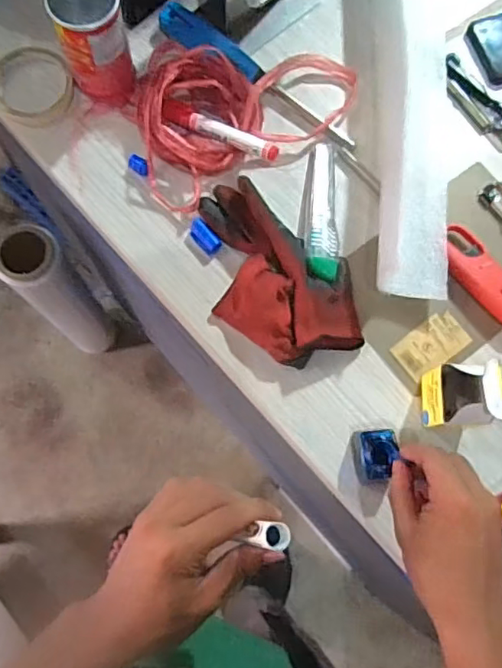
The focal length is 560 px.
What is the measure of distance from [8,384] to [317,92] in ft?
3.74

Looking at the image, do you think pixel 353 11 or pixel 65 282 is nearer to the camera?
pixel 353 11

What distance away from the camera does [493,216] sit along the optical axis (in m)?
0.61

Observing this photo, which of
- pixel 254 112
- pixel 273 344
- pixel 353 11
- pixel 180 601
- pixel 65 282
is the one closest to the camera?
pixel 180 601

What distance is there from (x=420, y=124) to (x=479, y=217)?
0.12 meters

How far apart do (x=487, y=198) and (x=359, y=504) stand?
35.3 cm

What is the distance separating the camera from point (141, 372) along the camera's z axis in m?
1.42

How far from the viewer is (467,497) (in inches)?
15.66

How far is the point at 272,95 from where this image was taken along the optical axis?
635 millimetres

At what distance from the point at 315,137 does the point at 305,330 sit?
0.23m

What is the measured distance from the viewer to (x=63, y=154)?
60.7 centimetres

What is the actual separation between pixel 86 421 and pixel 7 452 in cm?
21.2

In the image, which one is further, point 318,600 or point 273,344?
point 318,600

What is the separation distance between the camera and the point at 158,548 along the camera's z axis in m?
0.35

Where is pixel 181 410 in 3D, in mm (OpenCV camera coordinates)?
(-178, 198, 1424)

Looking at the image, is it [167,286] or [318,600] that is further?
[318,600]

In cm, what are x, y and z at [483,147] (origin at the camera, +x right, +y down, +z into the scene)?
(25.5, -20.4, 62.9)

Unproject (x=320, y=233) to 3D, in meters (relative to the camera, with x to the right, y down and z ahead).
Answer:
(0.070, -0.102, 0.574)

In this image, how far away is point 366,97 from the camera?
2.139 feet

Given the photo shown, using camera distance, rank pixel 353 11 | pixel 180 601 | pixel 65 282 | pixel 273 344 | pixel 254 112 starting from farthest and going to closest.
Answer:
pixel 65 282, pixel 353 11, pixel 254 112, pixel 273 344, pixel 180 601

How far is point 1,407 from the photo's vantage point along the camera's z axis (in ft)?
4.68

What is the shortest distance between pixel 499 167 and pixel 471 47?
14.7 centimetres

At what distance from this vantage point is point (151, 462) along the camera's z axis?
4.657 ft
